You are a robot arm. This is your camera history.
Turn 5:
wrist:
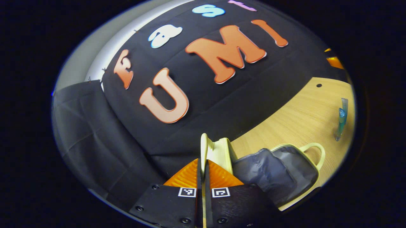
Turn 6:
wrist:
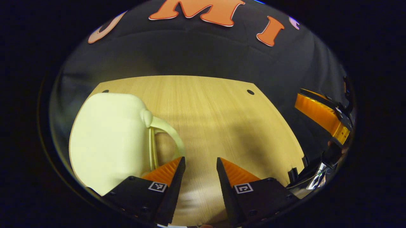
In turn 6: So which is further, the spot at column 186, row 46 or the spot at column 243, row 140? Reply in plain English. The spot at column 186, row 46 is further.
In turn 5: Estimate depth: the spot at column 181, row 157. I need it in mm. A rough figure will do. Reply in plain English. Somewhere near 791 millimetres.
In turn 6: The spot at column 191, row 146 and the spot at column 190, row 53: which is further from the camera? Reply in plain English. The spot at column 190, row 53 is deeper.
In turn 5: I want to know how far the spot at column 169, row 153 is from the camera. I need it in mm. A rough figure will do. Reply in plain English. Estimated at 777 millimetres.
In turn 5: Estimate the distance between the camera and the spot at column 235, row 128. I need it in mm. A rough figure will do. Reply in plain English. Looks like 696 millimetres.
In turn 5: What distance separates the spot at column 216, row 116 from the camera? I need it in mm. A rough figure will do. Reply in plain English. 657 millimetres from the camera.
